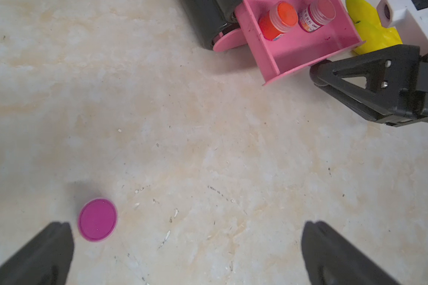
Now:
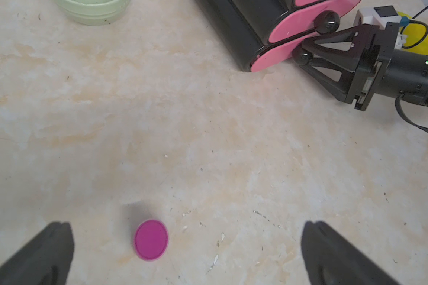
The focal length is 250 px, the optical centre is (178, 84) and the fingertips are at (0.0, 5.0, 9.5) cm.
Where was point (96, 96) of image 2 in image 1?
[40, 62]
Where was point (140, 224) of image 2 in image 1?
[86, 203]
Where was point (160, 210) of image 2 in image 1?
[110, 187]
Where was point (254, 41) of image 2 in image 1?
[217, 16]
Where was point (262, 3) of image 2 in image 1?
out of view
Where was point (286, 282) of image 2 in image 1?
[235, 253]
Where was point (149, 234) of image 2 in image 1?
[96, 213]
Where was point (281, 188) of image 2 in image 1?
[236, 163]
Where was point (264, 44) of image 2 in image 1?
[227, 21]
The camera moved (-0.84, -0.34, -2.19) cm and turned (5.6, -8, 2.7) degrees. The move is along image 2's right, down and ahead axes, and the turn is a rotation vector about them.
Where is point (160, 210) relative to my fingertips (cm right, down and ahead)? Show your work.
In image 1: (110, 187)
Lens distortion: small
Corrected for the turn = (110, 187) rotated by (-5.6, 8, -2.7) degrees = (150, 216)
Parallax in x = 150 − 160 = -10 px
Pixels from centre = 150 − 178 = -28 px
Depth = (focal length × move right − pixels from centre × move ahead) ÷ parallax = (250 × (-0.84) − (-28) × (-2.19)) ÷ (-10) = (-210 − 61.32) ÷ (-10) = -271.32 ÷ (-10) = 27.1 cm
Right of the camera ≈ -2.0 cm
Down from the camera ≈ 12.7 cm
Offset = (right, down, depth) − fingertips = (-2.0, 12.7, 27.1) − (0.0, 5.0, 9.5) = (-2.0, 7.7, 17.6) cm
Would closing now pinch that exact spot? no
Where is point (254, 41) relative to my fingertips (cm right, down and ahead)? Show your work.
In image 1: (217, 16)
Lens distortion: small
Corrected for the turn = (217, 16) rotated by (-5.6, 8, -2.7) degrees = (250, 37)
Parallax in x = 250 − 254 = -4 px, too small to triangulate
Estimated depth ≈ 32.4 cm
Right of the camera ≈ 9.9 cm
Down from the camera ≈ -5.3 cm
Offset = (right, down, depth) − fingertips = (9.9, -5.3, 32.4) − (0.0, 5.0, 9.5) = (9.9, -10.3, 22.9) cm
Would closing now pinch that exact spot? no
